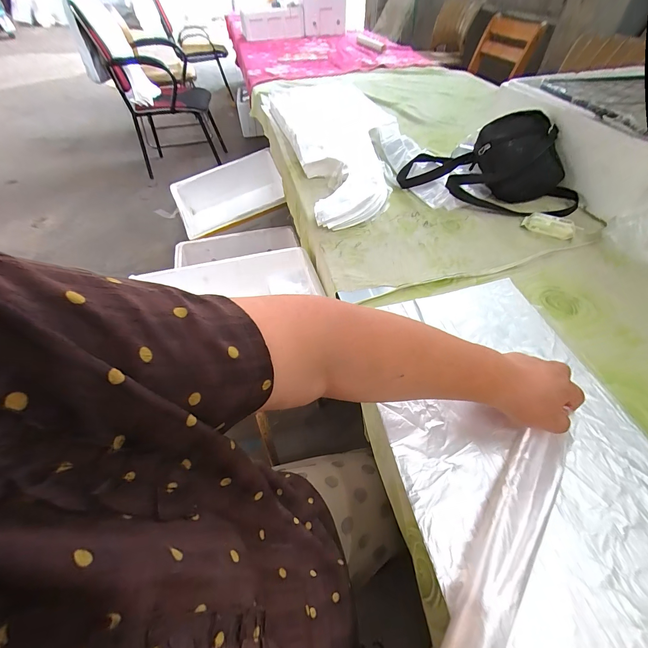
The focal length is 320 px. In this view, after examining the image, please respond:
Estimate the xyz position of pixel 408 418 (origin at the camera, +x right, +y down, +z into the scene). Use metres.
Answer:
(0.109, 0.123, 0.410)

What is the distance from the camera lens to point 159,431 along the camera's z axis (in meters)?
0.17

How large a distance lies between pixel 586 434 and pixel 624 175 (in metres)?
0.56

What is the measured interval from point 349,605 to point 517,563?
183 millimetres

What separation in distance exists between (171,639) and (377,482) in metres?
0.36

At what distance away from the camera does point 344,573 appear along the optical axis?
1.205 feet

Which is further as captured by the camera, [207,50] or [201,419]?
[207,50]

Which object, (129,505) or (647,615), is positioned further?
(647,615)

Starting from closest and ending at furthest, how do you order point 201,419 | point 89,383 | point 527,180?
1. point 89,383
2. point 201,419
3. point 527,180

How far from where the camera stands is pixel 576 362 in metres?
0.45

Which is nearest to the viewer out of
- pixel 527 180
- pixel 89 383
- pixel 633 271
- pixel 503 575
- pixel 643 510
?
pixel 89 383

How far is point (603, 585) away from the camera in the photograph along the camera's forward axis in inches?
11.76

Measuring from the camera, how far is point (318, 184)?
32.97 inches

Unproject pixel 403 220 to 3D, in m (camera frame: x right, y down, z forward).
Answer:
(0.174, -0.226, 0.692)

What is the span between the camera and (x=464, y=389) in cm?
31.4

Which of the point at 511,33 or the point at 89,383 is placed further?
the point at 511,33

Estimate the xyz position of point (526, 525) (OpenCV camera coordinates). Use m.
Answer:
(0.196, 0.195, 0.306)

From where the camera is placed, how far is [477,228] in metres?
0.67

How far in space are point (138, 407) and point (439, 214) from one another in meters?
0.71

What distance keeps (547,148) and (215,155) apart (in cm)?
225.9

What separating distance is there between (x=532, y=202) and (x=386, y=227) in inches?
13.32

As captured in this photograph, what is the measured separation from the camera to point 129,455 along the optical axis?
0.16m

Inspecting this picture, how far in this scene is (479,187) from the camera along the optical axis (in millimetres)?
717
